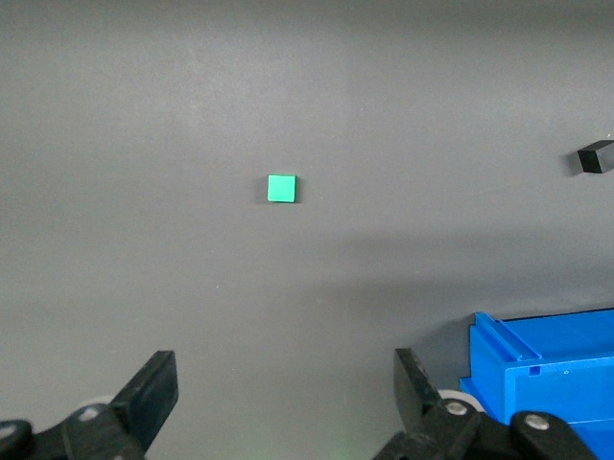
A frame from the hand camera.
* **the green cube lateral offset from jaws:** left: 2.9 centimeters
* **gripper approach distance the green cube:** 37.5 centimeters
